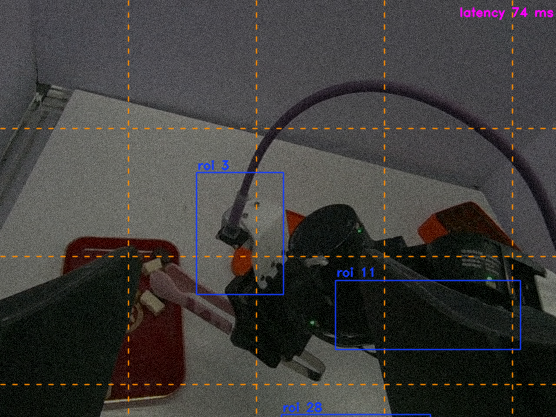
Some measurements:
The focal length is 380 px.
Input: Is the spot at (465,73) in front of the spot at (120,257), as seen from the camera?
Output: no
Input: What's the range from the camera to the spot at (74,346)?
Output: 0.096 metres
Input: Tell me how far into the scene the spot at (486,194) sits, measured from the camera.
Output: 1.139 metres
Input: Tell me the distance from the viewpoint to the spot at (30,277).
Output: 0.515 metres
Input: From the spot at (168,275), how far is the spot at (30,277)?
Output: 0.233 metres
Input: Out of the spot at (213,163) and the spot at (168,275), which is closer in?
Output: the spot at (168,275)
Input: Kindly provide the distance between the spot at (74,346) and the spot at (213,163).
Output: 0.712 metres
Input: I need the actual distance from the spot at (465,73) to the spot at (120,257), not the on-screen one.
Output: 0.919 metres
